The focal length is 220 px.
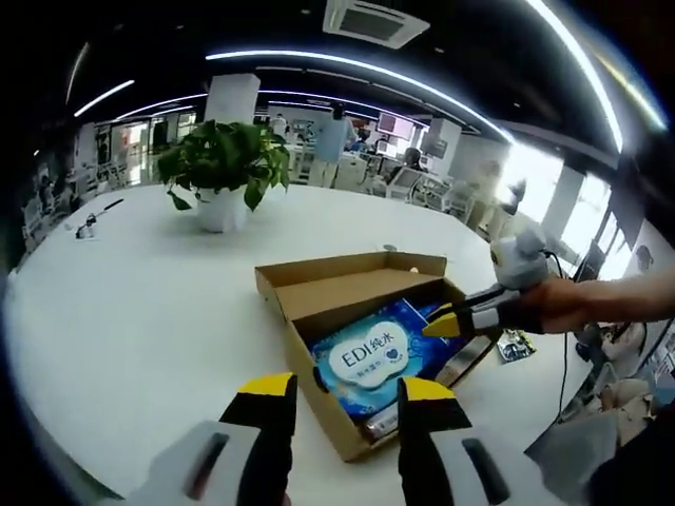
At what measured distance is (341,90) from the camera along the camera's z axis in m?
4.011

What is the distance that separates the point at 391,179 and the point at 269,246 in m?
2.275

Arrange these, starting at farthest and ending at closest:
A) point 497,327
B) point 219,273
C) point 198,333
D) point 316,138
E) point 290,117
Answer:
point 290,117 → point 316,138 → point 219,273 → point 198,333 → point 497,327

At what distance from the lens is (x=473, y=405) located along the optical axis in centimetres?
26.1

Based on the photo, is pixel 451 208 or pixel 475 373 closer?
pixel 475 373

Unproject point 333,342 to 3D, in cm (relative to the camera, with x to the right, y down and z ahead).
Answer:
(-1.6, 8.7, 27.2)

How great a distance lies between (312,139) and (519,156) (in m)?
4.263

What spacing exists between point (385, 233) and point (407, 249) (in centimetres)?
10.2

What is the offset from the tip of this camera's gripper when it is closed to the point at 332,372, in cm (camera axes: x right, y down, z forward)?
(-1.4, 6.7, 12.1)

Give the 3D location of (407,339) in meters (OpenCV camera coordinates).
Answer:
(0.083, 0.091, 0.286)

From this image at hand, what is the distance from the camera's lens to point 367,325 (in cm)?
29.3

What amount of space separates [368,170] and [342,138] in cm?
84.7

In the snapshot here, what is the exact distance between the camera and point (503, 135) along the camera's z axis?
10.247 feet

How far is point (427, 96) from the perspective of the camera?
3165mm

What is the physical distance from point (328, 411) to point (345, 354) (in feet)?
0.281

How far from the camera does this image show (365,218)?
787mm

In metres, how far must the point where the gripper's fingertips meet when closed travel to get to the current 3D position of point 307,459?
0.166

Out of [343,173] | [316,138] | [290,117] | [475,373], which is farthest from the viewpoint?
[290,117]

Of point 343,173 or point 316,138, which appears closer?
point 316,138

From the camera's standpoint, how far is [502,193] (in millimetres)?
3690

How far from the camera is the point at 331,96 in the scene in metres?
4.327

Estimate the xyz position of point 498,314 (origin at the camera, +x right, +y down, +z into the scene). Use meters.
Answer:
(0.170, 0.047, 0.205)

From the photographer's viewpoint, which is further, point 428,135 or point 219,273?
point 428,135

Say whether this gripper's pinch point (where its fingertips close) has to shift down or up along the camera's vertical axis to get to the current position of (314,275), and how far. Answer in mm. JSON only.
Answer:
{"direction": "up", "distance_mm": 46}

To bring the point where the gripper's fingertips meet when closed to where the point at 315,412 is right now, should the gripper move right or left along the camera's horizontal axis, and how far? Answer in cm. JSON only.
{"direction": "left", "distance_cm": 3.3}

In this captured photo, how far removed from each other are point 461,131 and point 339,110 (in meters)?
4.099

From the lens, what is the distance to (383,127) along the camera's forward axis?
2572 mm
